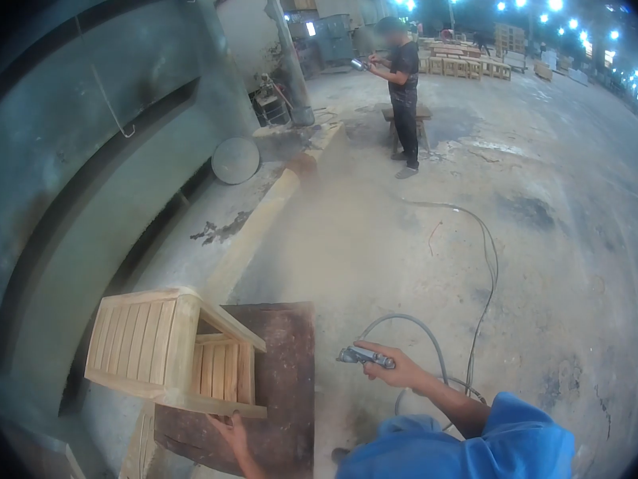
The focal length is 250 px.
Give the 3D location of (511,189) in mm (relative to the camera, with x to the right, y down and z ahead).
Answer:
(1955, -520, 1884)

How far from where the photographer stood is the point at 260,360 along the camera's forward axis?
32.99 inches

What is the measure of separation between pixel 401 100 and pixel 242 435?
2.33 metres

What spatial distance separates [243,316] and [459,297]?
4.335ft

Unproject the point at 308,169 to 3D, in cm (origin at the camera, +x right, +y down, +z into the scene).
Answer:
(-8.9, -57.0, 194.1)

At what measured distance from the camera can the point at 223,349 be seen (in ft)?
2.51

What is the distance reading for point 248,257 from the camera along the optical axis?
149.2 centimetres

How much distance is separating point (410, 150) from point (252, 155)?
1.88 meters

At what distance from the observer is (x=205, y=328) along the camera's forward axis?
1.12 metres

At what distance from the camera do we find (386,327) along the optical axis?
56.53 inches

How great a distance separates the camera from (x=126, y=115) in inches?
53.49

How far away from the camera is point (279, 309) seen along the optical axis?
0.96 meters

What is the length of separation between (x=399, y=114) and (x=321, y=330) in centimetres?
190.7

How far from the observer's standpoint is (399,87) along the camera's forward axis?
5.594ft

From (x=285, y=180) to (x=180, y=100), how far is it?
1630mm

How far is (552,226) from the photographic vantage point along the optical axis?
4.709 feet

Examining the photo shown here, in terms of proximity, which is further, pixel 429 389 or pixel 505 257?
pixel 505 257

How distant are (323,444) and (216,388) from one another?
35.17 inches

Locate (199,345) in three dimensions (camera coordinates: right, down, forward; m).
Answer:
(-0.459, 0.403, 0.797)
